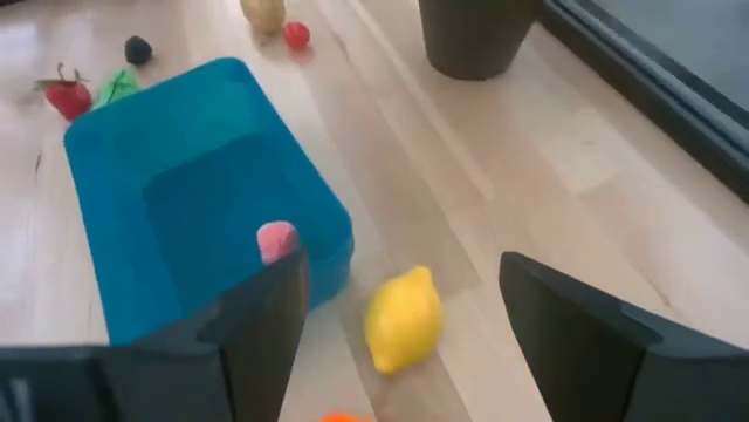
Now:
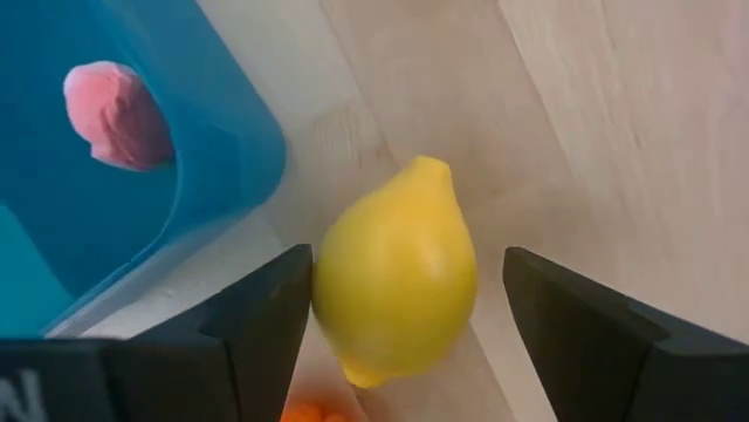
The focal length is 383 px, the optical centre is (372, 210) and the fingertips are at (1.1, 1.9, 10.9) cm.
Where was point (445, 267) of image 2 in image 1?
[429, 313]
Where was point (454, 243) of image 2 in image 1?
[433, 303]
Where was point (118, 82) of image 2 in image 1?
[288, 229]
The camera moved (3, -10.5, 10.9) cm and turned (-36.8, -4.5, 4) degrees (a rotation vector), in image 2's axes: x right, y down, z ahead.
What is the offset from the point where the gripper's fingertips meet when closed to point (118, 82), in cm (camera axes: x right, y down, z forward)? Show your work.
In image 1: (288, 229)
Lens distortion: small
With the camera's turn undone = (288, 229) rotated by (36.8, 4.5, -4) degrees = (299, -39)
Disparity in x = 299 − 118 = 181 px
Pixels from centre = 299 − 372 = -73 px
Depth = (focal length × move right − pixels from centre × move ahead) ÷ disparity = (383 × 3 − (-73) × 10.9) ÷ 181 = (1149 − (-795.7)) ÷ 181 = 1944.7 ÷ 181 = 10.7 cm
Right of the camera = (x − centre x) × depth ÷ focal length = (118 − 372) × 10.7 ÷ 383 = -7.1 cm
Down from the camera = (y − centre y) × depth ÷ focal length = (82 − 210) × 10.7 ÷ 383 = -3.6 cm
From the fingertips = (right, down, depth) − fingertips = (-7.1, -3.6, 10.7) − (1.1, 1.9, 10.9) = (-8.2, -5.5, -0.2) cm
Would closing now pinch that exact spot? no
